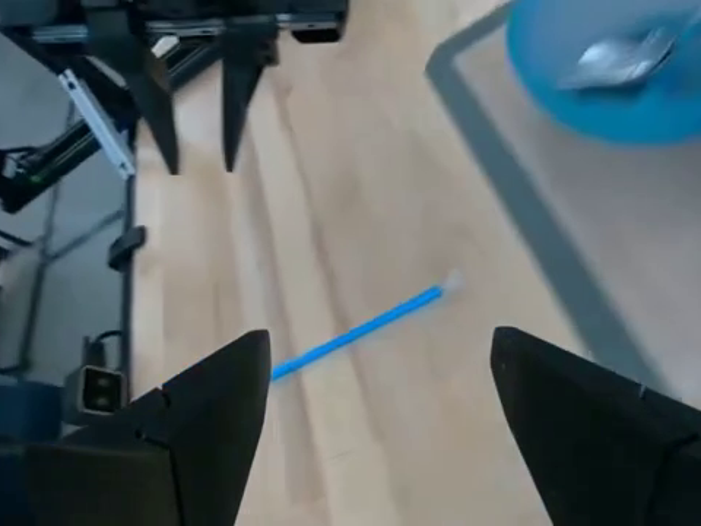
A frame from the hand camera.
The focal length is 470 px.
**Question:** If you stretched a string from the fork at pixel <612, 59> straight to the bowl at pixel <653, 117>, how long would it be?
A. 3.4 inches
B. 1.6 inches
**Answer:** A. 3.4 inches

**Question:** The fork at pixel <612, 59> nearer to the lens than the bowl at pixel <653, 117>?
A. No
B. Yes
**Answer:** A. No

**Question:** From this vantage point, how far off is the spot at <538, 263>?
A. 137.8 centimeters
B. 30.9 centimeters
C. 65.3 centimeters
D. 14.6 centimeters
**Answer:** B. 30.9 centimeters

